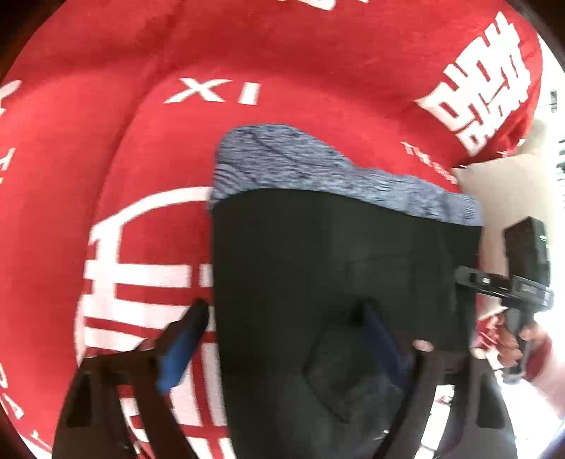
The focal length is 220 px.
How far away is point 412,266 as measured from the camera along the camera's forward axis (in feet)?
0.431

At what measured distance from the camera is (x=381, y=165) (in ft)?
0.847

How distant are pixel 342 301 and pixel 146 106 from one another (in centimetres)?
26.9

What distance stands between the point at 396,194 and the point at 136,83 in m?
0.301

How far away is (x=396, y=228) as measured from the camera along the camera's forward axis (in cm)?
12.3

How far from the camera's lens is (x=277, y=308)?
0.082 meters

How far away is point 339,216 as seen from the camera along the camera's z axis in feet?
0.318

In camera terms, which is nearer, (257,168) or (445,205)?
(257,168)

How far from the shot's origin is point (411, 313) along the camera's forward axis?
0.125m

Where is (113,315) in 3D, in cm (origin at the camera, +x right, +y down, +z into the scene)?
(-13.0, 5.6, 12.1)

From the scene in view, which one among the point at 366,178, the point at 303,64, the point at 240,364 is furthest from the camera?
the point at 303,64

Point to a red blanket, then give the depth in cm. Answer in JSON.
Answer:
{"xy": [283, 71], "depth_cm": 21.8}

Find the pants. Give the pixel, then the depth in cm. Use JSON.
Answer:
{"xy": [334, 268], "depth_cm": 9.3}

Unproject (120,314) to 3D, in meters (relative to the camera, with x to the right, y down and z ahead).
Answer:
(-0.122, 0.055, 0.123)

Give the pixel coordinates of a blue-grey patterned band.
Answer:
[299,166]

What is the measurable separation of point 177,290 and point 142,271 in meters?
0.032

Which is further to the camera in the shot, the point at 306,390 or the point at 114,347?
the point at 114,347

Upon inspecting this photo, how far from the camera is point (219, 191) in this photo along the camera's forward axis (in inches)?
3.62

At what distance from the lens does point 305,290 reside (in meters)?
0.086

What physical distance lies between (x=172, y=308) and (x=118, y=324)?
5.2 cm
